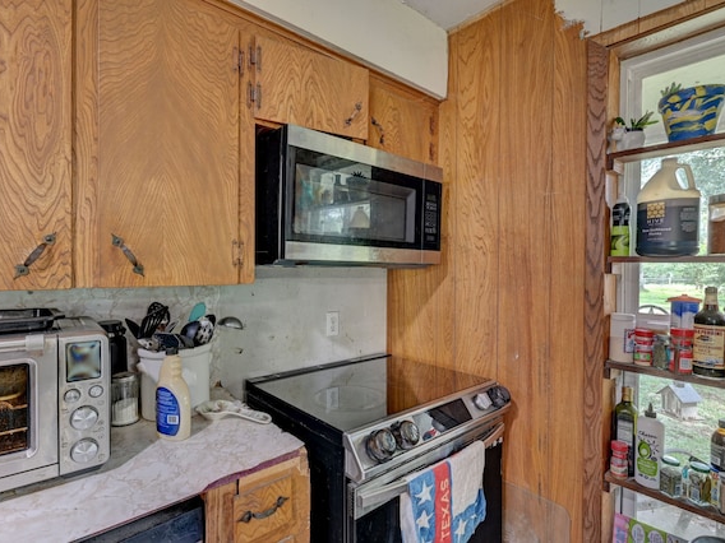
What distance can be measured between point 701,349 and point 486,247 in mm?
747

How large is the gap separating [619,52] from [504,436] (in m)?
1.45

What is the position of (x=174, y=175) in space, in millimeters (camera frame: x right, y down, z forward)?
(-506, -259, 1044)

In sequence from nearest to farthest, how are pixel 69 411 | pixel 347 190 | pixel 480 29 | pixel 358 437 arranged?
pixel 69 411 < pixel 358 437 < pixel 347 190 < pixel 480 29

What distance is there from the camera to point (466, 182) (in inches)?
67.8

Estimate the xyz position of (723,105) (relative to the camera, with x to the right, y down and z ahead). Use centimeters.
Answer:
(106, -49, 120)

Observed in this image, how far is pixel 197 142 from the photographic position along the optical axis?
1.08 metres

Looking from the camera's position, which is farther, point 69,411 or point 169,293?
point 169,293

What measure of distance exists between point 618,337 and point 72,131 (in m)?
1.68

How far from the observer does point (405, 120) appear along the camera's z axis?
1699 millimetres

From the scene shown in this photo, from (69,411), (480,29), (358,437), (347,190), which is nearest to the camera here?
(69,411)

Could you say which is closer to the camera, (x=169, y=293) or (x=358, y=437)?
(x=358, y=437)

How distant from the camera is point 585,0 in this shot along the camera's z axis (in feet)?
4.52

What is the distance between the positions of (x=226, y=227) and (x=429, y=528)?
3.41 feet

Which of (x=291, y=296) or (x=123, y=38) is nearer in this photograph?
(x=123, y=38)

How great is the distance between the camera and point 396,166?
1.46 m

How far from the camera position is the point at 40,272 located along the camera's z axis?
863 mm

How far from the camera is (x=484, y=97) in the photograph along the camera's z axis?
1652 millimetres

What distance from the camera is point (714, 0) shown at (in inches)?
44.8

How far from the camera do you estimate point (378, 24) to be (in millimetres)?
1473

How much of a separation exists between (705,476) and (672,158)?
967mm

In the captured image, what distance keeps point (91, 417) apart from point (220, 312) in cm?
63

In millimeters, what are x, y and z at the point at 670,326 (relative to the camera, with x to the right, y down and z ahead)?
(978, 176, 1284)
